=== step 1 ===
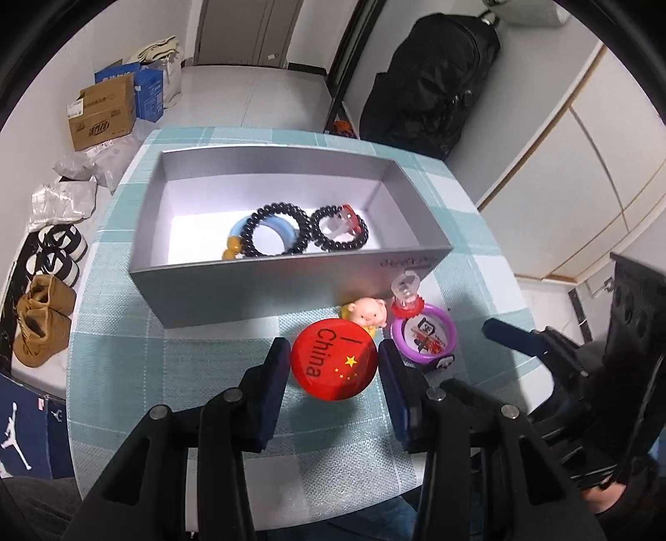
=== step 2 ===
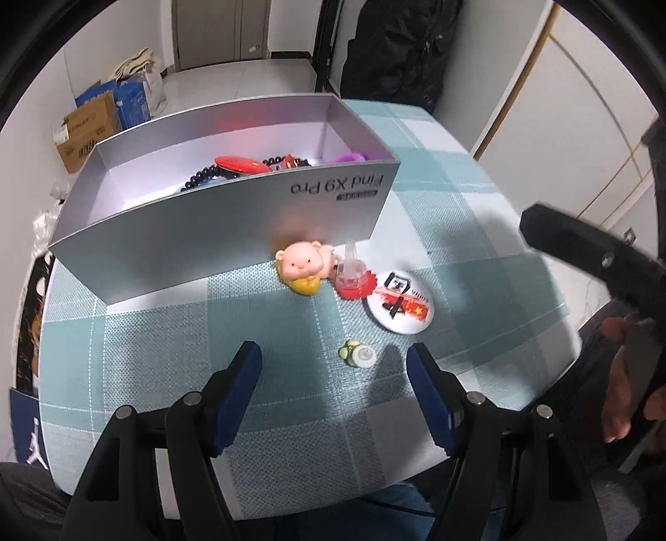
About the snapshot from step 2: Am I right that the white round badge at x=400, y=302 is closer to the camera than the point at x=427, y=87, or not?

Yep.

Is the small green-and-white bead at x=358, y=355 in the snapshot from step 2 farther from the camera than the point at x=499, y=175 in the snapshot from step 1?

Nope.

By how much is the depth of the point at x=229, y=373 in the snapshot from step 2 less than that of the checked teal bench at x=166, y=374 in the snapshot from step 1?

3.2 cm.

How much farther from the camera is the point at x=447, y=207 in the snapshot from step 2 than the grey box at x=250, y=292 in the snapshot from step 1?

7.2 cm.

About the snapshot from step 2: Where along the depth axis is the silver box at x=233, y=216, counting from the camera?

10.6 cm.

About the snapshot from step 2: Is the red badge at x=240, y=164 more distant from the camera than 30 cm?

Nope.

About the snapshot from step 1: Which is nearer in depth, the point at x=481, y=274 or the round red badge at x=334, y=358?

The round red badge at x=334, y=358.

